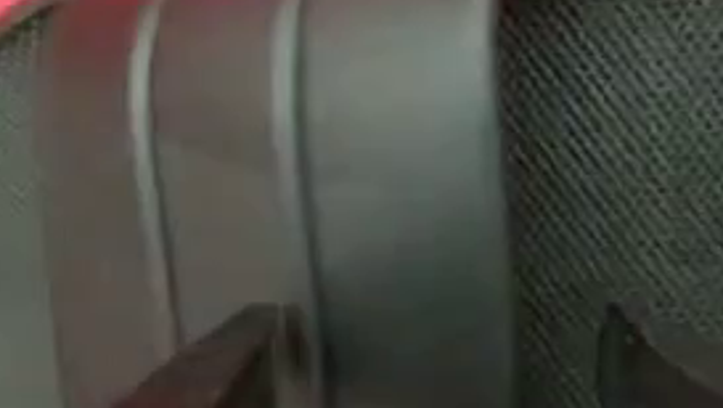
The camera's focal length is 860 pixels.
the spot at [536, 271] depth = 0.12 metres
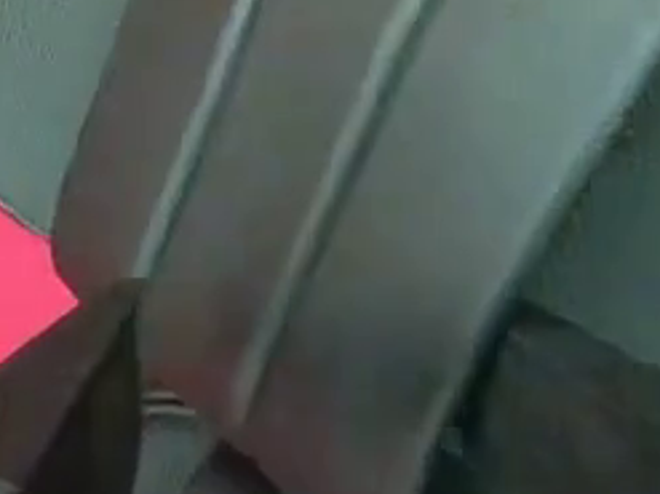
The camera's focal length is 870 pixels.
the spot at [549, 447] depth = 0.08 metres
